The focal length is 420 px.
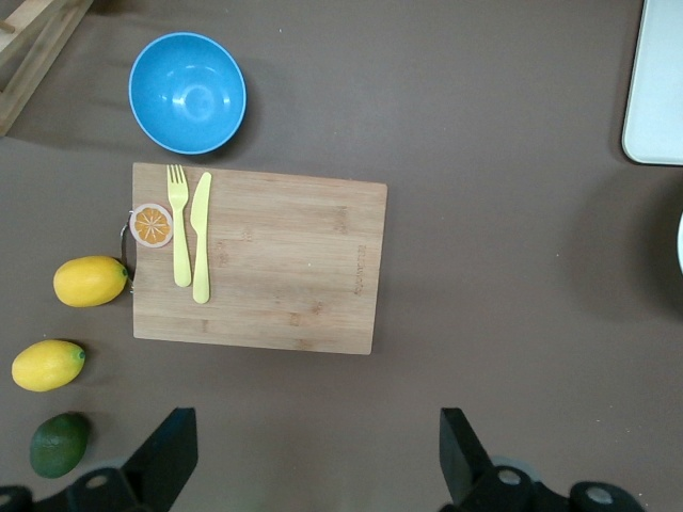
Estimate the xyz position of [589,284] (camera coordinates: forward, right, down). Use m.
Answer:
(0.587, 0.350, 0.034)

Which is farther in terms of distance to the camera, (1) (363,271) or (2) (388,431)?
(2) (388,431)

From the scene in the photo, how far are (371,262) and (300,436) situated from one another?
0.28 metres

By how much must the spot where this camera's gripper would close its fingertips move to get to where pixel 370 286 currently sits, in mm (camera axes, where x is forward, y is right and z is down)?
(400, 46, -27)

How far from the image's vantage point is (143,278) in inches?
21.69

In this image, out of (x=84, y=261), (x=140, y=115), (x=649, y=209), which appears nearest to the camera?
(x=140, y=115)

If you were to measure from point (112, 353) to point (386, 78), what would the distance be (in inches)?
20.86

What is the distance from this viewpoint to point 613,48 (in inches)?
21.05

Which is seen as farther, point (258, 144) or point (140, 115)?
point (258, 144)

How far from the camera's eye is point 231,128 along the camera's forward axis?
503 mm

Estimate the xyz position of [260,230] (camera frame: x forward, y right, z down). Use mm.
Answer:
(546, -111, -39)

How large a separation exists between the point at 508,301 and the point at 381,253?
196 mm

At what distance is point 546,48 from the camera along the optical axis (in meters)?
0.53

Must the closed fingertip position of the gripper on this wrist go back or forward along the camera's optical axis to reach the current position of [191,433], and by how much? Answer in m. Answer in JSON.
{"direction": "back", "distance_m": 0.018}

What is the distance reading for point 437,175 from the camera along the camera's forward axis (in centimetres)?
55.4

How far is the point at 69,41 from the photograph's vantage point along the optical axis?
50.8 centimetres

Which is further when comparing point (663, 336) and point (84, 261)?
point (663, 336)

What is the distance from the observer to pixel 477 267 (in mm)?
577

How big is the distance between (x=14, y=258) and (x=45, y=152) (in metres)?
0.15

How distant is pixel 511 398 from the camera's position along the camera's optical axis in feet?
2.01

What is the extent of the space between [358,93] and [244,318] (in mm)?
334

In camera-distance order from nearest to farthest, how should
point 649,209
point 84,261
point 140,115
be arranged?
point 140,115
point 84,261
point 649,209

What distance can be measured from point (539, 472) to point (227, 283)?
1.811 feet

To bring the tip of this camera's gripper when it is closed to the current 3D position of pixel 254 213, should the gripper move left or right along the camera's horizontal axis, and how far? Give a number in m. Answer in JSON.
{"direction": "left", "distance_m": 0.108}

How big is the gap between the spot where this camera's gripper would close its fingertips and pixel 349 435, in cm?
48.9

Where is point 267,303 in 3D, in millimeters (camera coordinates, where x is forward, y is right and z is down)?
(563, -106, 58)

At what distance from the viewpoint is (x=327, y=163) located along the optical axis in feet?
1.79
